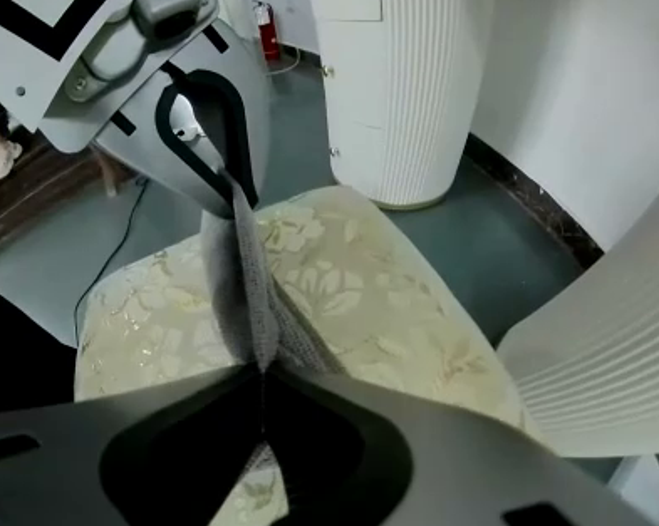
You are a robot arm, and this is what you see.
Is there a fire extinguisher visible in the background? Yes, there is.
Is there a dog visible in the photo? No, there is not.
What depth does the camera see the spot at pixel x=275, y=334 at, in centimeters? Roughly 12.8 cm from the viewpoint.
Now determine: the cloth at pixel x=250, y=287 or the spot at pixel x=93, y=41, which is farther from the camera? Farther: the cloth at pixel x=250, y=287
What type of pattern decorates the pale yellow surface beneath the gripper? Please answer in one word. Floral
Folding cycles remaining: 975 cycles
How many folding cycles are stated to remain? There are 975 folding cycles remaining.
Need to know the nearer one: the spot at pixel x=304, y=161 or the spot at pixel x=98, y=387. I'd say the spot at pixel x=98, y=387.
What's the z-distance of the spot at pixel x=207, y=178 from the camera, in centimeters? Looks like 13.1 cm.
